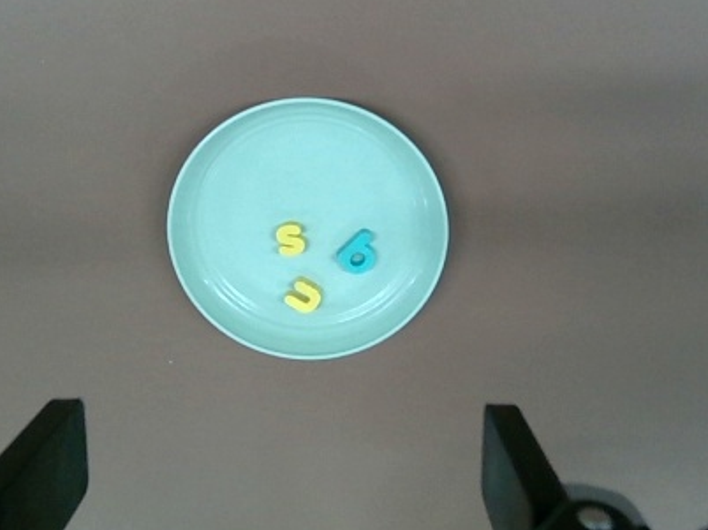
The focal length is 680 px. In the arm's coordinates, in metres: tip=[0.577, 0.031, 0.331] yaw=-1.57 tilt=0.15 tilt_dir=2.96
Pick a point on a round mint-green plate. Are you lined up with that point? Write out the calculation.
Round mint-green plate: pixel (321, 164)
Where the gripper would land: (327, 134)
Error right in the image ≈ -0.004 m
Error up in the image ≈ -0.022 m
Image right, in the arm's axes = (cos(yaw), sin(yaw)) = (cos(-1.57), sin(-1.57)) = (0.001, -1.000)
Image up, in the arm's axes = (-sin(yaw), cos(yaw)) = (1.000, 0.001)
Move = error right × image right + error up × image up = -0.004 × (0.001, -1.000) + (-0.022) × (1.000, 0.001) = (-0.022, 0.004) m
Target = tip + move = (0.577, 0.031) + (-0.022, 0.004) = (0.555, 0.035) m
Length of the move = √((-0.022)² + 0.004²) = 0.022 m
Lined up (within 0.02 m)? 0.022 ≥ 0.02, so no
